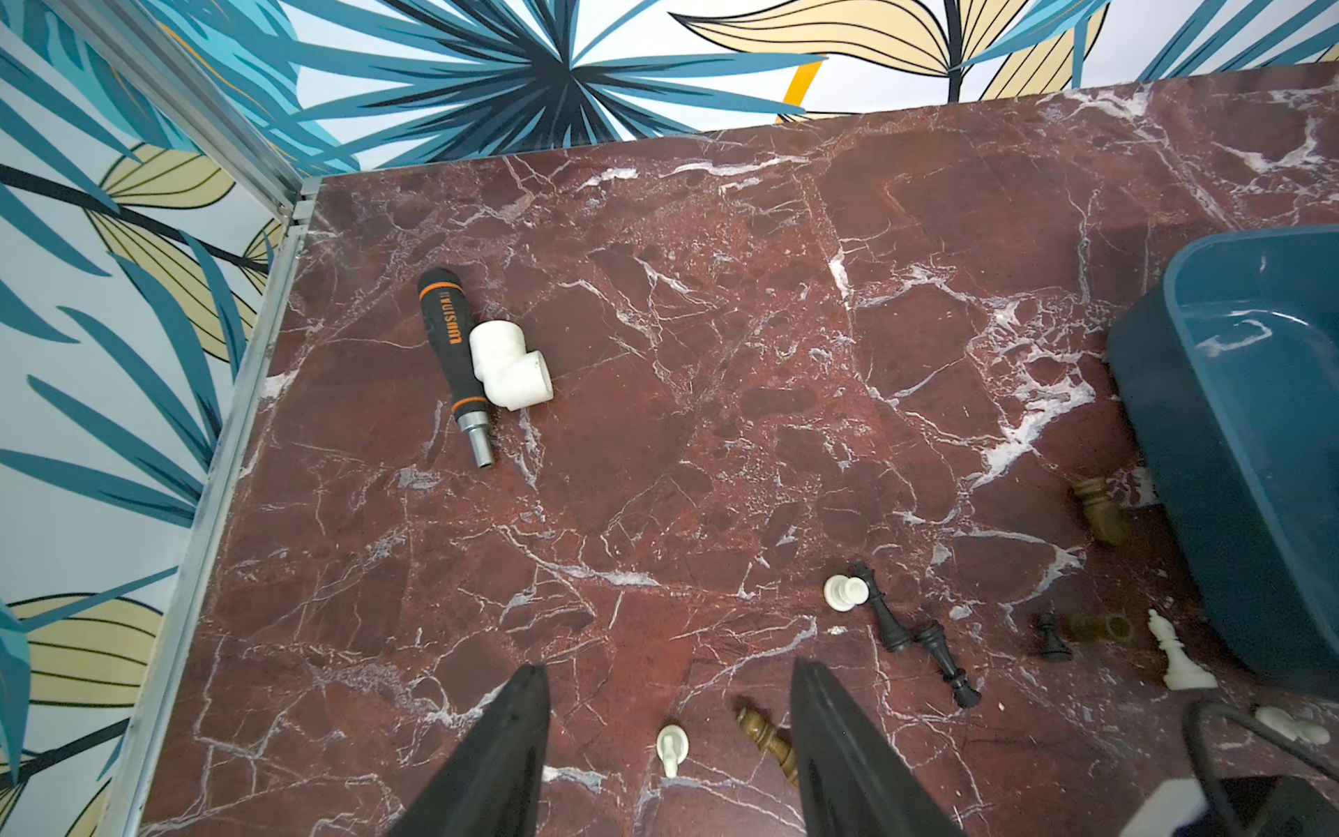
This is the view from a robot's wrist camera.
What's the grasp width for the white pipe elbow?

4.8 cm

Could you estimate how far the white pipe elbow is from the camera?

The camera is 32.3 cm from the white pipe elbow.

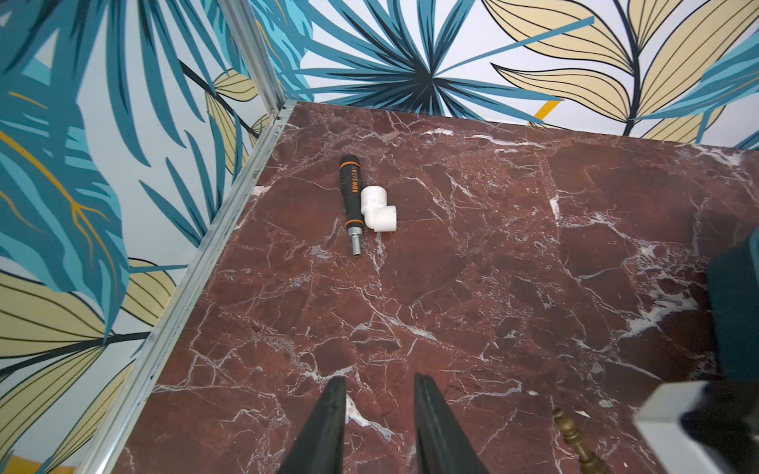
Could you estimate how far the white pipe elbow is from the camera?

The camera is 36.1 cm from the white pipe elbow.

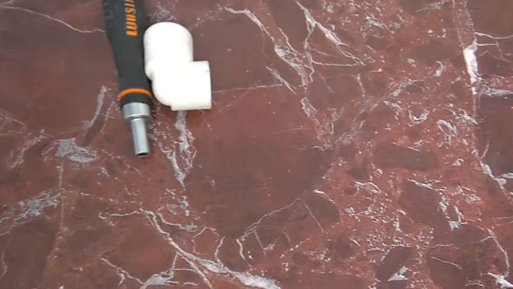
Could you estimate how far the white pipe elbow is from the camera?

The camera is 26.2 cm from the white pipe elbow.

